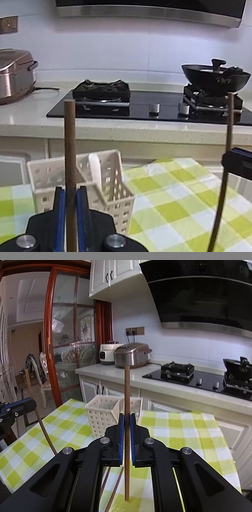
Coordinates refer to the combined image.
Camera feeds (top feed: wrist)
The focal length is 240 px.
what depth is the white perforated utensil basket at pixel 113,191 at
15.2 inches
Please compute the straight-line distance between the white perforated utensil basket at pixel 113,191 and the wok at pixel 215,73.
24.9 inches
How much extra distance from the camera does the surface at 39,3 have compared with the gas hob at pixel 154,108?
11.8 inches
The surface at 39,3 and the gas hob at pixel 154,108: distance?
32.5 inches
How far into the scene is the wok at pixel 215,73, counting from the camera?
32.4 inches
